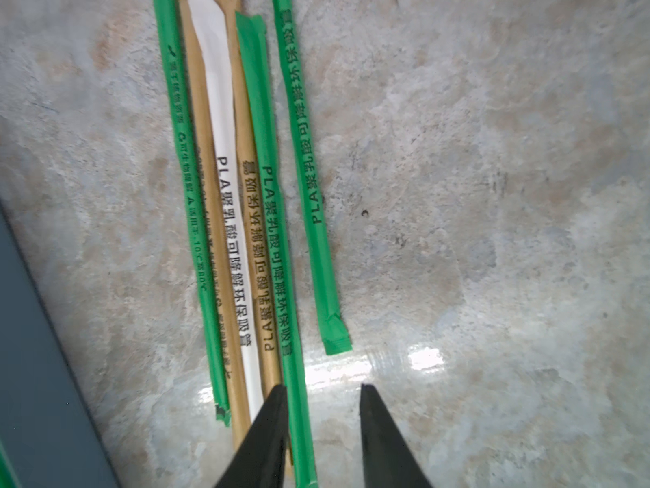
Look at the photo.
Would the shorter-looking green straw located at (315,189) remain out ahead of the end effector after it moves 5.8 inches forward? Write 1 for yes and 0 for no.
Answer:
0
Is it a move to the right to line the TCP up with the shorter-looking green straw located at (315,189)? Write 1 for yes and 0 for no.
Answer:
0
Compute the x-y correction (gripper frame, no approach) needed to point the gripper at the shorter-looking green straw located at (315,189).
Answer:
0.4 inches left / 2.0 inches up
